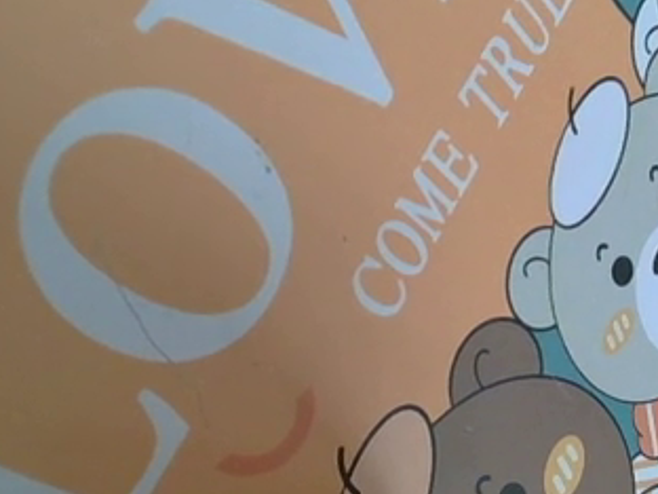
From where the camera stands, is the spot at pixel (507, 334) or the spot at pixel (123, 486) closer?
The spot at pixel (123, 486).

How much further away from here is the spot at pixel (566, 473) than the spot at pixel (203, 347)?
Roughly 29 millimetres.

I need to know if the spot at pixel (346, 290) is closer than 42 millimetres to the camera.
No

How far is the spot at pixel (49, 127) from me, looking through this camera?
It's about 67 millimetres away.

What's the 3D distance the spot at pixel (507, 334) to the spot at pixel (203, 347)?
I get 39 millimetres.

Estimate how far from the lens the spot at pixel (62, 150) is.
The camera is 67 millimetres from the spot at pixel (62, 150).

